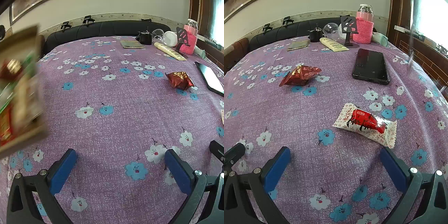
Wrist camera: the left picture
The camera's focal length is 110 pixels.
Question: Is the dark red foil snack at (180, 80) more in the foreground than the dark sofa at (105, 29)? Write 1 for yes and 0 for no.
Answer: 1

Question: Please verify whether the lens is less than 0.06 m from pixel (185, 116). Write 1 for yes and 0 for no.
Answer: 0

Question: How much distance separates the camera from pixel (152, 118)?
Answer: Approx. 137 mm

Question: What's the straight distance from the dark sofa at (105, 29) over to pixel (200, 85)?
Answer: Approx. 1333 mm

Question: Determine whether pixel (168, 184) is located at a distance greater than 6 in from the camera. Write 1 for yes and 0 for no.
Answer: 0

